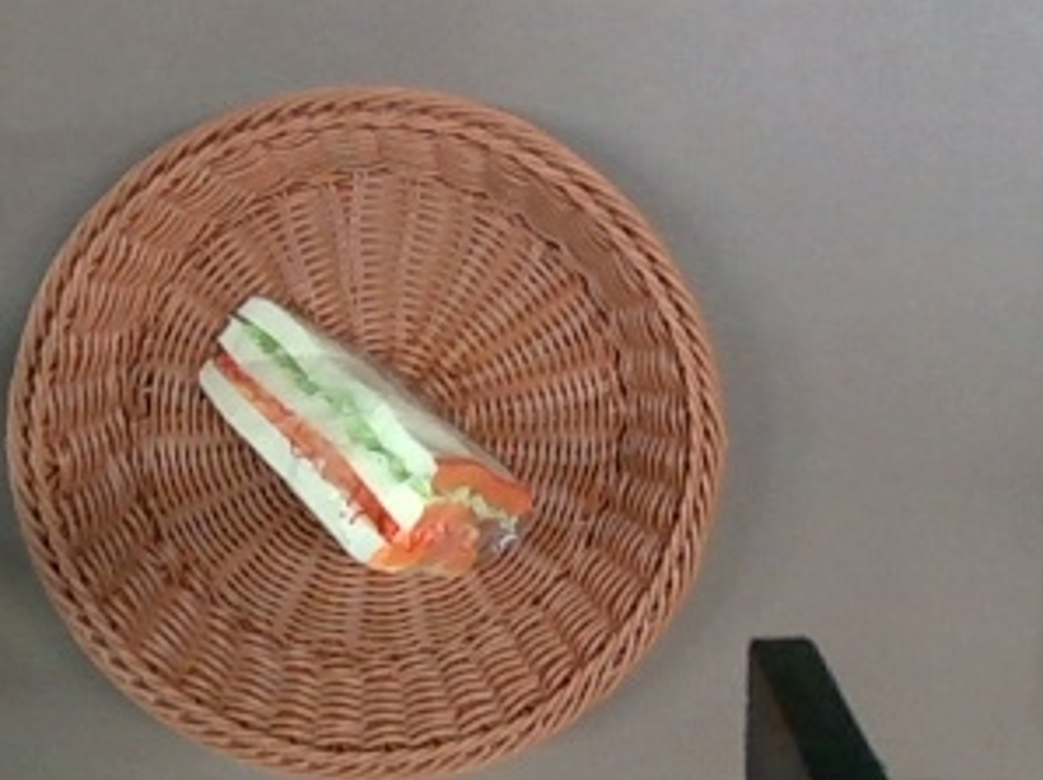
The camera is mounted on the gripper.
Q1. Sliding the camera sideways to centre the round reddish-brown wicker basket located at [131, 585], which way should it move, right or left? Answer in JSON.
A1. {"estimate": "left"}

Q2. Which side should I shove the sandwich located at [358, 438] from, left or right, so it slides out of the frame across the more distant side edge? Answer in JSON.
A2. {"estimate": "left"}

